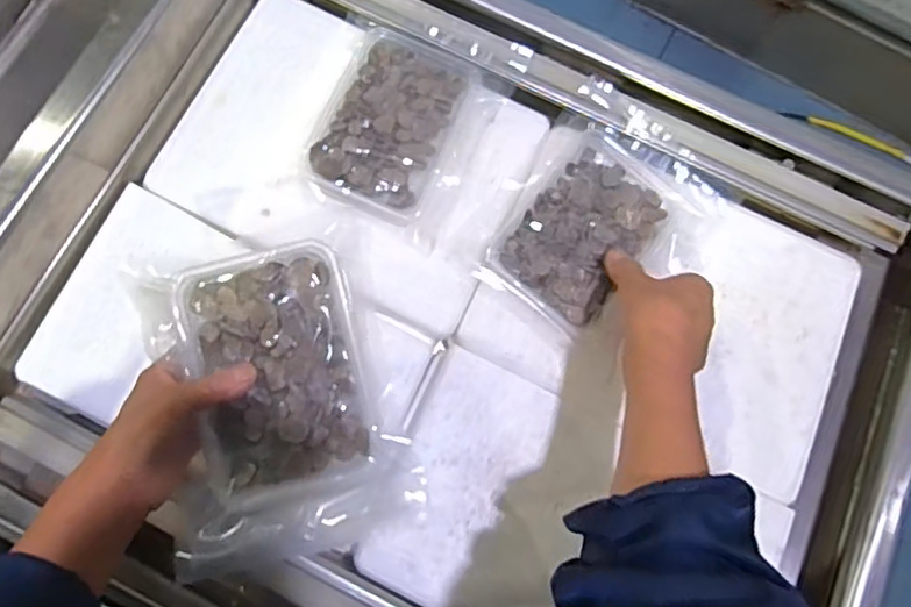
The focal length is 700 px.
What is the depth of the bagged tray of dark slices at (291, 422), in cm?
46.5
